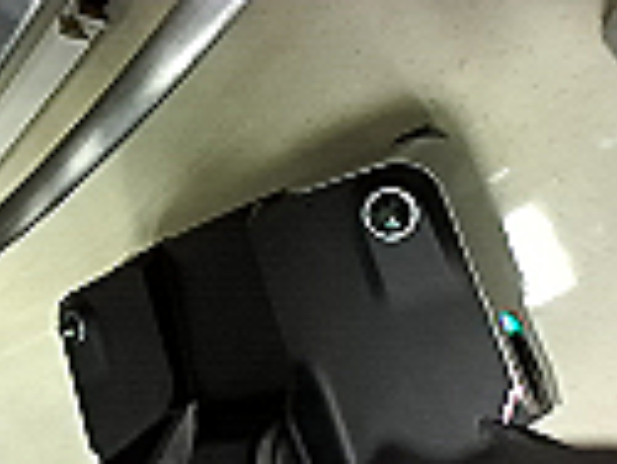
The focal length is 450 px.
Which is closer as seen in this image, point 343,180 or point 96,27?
point 343,180

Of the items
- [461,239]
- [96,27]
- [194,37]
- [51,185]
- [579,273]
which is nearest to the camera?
[194,37]

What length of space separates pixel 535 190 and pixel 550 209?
0.116ft

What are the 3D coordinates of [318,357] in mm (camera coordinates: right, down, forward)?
(11, 148, 529)

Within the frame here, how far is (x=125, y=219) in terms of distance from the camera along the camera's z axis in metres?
1.019

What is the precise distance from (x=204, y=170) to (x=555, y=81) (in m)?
0.618

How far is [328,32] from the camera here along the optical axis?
0.775m

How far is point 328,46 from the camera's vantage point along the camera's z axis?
0.779 meters

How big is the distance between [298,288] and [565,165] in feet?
1.421

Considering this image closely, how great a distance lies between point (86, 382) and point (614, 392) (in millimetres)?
819

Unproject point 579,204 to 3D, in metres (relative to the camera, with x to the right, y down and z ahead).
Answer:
(0.385, -0.039, 0.677)

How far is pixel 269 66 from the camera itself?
823 mm

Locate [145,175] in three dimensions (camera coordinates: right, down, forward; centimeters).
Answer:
(-36.5, -12.8, 97.0)

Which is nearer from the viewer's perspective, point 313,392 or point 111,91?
point 111,91

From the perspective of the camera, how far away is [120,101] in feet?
0.757

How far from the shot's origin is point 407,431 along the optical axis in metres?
0.503

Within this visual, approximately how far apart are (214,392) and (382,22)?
63.9cm

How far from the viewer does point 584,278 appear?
69.1 centimetres

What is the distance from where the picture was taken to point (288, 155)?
2.750 feet

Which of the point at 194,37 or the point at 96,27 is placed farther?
the point at 96,27

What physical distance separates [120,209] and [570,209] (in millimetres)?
885

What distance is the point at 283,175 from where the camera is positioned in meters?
0.849

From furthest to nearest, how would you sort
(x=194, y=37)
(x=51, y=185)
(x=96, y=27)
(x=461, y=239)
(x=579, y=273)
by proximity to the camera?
(x=96, y=27) → (x=579, y=273) → (x=461, y=239) → (x=51, y=185) → (x=194, y=37)
